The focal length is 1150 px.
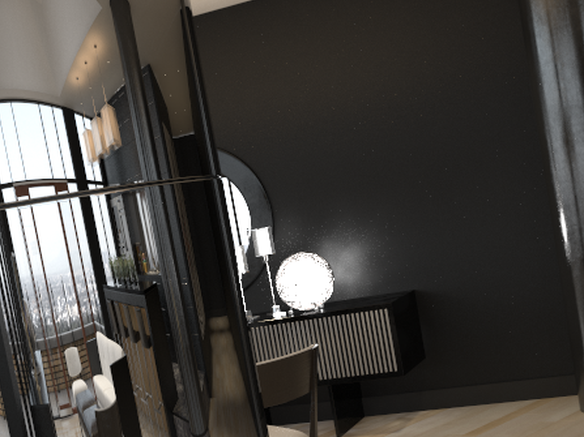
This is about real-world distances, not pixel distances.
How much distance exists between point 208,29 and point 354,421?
8.81 ft

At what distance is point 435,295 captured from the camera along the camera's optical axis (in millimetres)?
7251

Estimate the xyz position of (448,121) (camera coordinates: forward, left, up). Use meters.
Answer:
(7.16, -0.92, 0.56)

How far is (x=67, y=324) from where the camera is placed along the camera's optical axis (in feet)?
5.47

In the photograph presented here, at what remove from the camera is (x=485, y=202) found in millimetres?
7127

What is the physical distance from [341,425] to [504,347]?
110 centimetres

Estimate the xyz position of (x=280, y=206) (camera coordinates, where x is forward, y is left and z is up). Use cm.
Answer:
(753, 8, 7)

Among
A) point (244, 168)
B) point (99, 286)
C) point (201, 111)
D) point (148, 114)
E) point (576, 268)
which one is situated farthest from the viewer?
point (244, 168)

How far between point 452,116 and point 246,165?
133 cm

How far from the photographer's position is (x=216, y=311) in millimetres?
1946

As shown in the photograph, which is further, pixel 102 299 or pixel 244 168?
pixel 244 168

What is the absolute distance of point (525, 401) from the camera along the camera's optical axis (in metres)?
7.08

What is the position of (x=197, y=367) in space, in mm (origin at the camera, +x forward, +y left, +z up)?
(1859, 152, -241)

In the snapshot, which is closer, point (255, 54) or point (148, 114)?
point (148, 114)

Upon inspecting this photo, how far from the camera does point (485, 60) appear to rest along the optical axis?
7078 mm

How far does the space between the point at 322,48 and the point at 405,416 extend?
2.34m

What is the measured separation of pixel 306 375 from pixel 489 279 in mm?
2513

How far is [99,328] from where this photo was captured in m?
1.70

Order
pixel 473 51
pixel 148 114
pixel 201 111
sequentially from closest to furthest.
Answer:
pixel 148 114, pixel 201 111, pixel 473 51

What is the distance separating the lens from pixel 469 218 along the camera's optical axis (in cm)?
716

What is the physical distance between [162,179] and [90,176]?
16 cm

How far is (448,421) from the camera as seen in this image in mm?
6835

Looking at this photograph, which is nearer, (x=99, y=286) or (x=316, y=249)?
(x=99, y=286)
